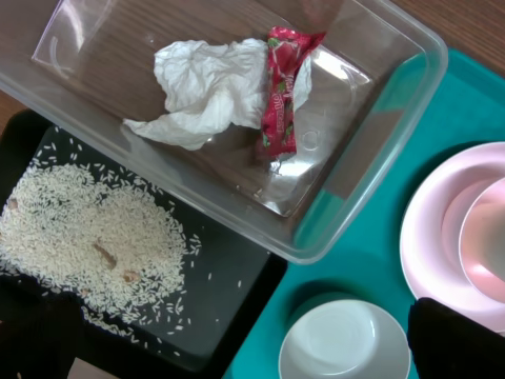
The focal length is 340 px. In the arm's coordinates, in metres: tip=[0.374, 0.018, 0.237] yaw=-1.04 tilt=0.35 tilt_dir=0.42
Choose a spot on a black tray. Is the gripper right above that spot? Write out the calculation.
Black tray: at (223, 305)
Spot straight below the gripper: (237, 214)
Offset right in the image ≈ -0.013 m
Offset up in the image ≈ -0.109 m
Image right, in the arm's axes = (cos(yaw), sin(yaw)) = (cos(-1.04), sin(-1.04)) = (0.506, -0.862)
Image up, in the arm's axes = (-sin(yaw), cos(yaw)) = (0.862, 0.506)
Move = offset right × image right + offset up × image up = -0.013 × (0.506, -0.862) + (-0.109) × (0.862, 0.506) = (-0.101, -0.044) m
New position = tip + move = (0.374, 0.018) + (-0.101, -0.044) = (0.273, -0.026) m
Distance to move = √((-0.101)² + (-0.044)²) = 0.110 m
Lined up (within 0.02 m)? 0.110 ≥ 0.02, so no
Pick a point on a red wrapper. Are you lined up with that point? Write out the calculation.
Red wrapper: at (291, 45)
Spot straight below the gripper: (237, 214)
Offset right in the image ≈ 0.046 m
Offset up in the image ≈ 0.138 m
Image right, in the arm's axes = (cos(yaw), sin(yaw)) = (cos(-1.04), sin(-1.04)) = (0.506, -0.862)
Image up, in the arm's axes = (-sin(yaw), cos(yaw)) = (0.862, 0.506)
Move = offset right × image right + offset up × image up = 0.046 × (0.506, -0.862) + 0.138 × (0.862, 0.506) = (0.142, 0.030) m
New position = tip + move = (0.374, 0.018) + (0.142, 0.030) = (0.516, 0.048) m
Distance to move = √(0.142² + 0.030²) = 0.145 m
Lined up (within 0.02 m)? 0.145 ≥ 0.02, so no
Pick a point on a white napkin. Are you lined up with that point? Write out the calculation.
White napkin: at (211, 77)
Spot straight below the gripper: (237, 214)
Offset right in the image ≈ -0.022 m
Offset up in the image ≈ 0.108 m
Image right, in the arm's axes = (cos(yaw), sin(yaw)) = (cos(-1.04), sin(-1.04)) = (0.506, -0.862)
Image up, in the arm's axes = (-sin(yaw), cos(yaw)) = (0.862, 0.506)
Move = offset right × image right + offset up × image up = -0.022 × (0.506, -0.862) + 0.108 × (0.862, 0.506) = (0.082, 0.074) m
New position = tip + move = (0.374, 0.018) + (0.082, 0.074) = (0.456, 0.092) m
Distance to move = √(0.082² + 0.074²) = 0.110 m
Lined up (within 0.02 m)? 0.110 ≥ 0.02, so no
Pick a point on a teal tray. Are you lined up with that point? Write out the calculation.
Teal tray: at (481, 111)
Spot straight below the gripper: (237, 214)
Offset right in the image ≈ 0.235 m
Offset up in the image ≈ 0.089 m
Image right, in the arm's axes = (cos(yaw), sin(yaw)) = (cos(-1.04), sin(-1.04)) = (0.506, -0.862)
Image up, in the arm's axes = (-sin(yaw), cos(yaw)) = (0.862, 0.506)
Move = offset right × image right + offset up × image up = 0.235 × (0.506, -0.862) + 0.089 × (0.862, 0.506) = (0.196, -0.158) m
New position = tip + move = (0.374, 0.018) + (0.196, -0.158) = (0.570, -0.140) m
Distance to move = √(0.196² + (-0.158)²) = 0.252 m
Lined up (within 0.02 m)? 0.252 ≥ 0.02, so no
